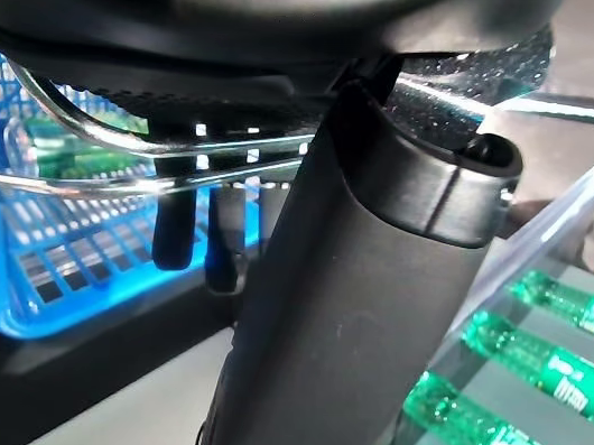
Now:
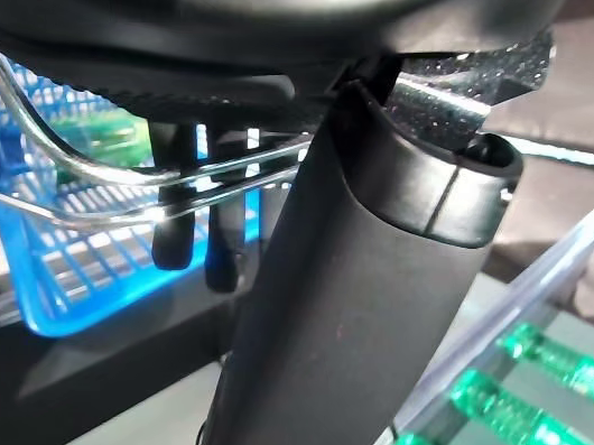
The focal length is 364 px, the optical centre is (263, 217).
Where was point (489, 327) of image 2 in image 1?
[497, 273]
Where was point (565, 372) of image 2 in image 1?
[575, 313]
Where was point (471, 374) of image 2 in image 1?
[482, 315]
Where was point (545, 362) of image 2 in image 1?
[555, 305]
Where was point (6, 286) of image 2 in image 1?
out of view
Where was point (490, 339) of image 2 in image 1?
[499, 282]
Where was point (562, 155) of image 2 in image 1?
[567, 111]
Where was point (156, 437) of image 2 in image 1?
[175, 398]
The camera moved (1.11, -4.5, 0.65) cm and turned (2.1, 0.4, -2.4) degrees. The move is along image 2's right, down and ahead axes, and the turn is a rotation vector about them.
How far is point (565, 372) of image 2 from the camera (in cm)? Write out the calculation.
In image 1: (575, 313)
Lens distortion: small
With the camera's turn undone = (575, 313) rotated by (-2.1, -0.4, 2.4) degrees = (569, 340)
Parallax in y = 340 - 372 = -32 px
Pixels from centre = 340 - 217 = 123 px
Depth = (focal length · move down - pixels from centre · move ahead) / parallax = (364 · (-4.5) - 123 · 0.65) / (-32) = (-1638 - 79.95) / (-32) = -1717.95 / (-32) = 53.7 cm
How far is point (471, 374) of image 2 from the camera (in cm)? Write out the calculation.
In image 1: (482, 315)
Lens distortion: small
With the camera's turn undone = (482, 315) rotated by (-2.1, -0.4, 2.4) degrees = (476, 338)
Parallax in y = 338 - 374 = -36 px
Pixels from centre = 338 - 217 = 121 px
Depth = (focal length · move down - pixels from centre · move ahead) / parallax = (364 · (-4.5) - 121 · 0.65) / (-36) = (-1638 - 78.65) / (-36) = -1716.65 / (-36) = 47.7 cm
